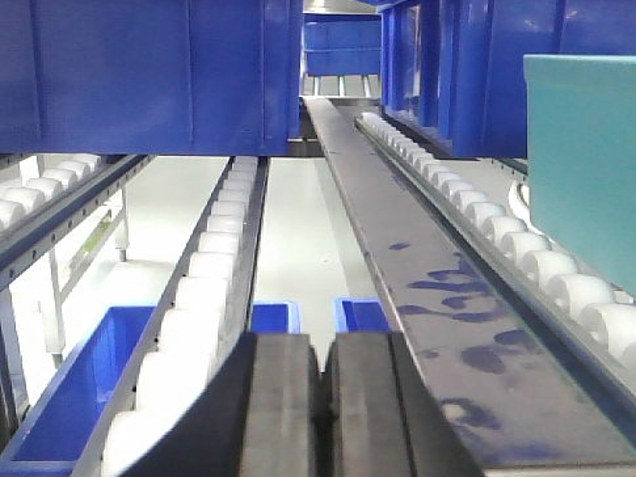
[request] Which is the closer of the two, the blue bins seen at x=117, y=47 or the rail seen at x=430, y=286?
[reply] Pretty sure it's the rail.
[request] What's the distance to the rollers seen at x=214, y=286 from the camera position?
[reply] 32.1 centimetres or so.
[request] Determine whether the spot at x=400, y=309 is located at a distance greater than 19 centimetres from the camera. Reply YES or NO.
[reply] YES.
